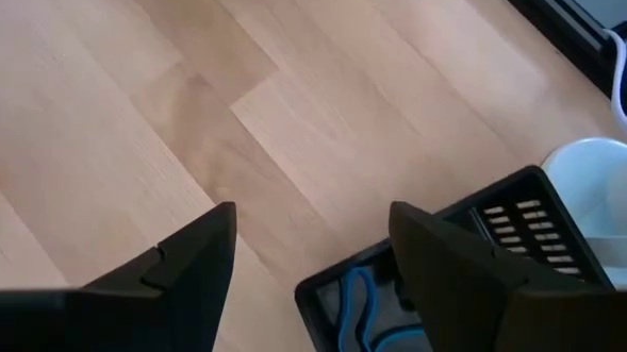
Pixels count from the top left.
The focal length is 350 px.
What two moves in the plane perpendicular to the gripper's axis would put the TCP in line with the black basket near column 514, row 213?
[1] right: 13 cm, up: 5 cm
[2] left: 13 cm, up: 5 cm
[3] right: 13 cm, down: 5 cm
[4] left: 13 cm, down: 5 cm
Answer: 3
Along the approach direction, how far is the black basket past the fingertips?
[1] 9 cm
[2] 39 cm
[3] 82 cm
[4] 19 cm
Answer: 1
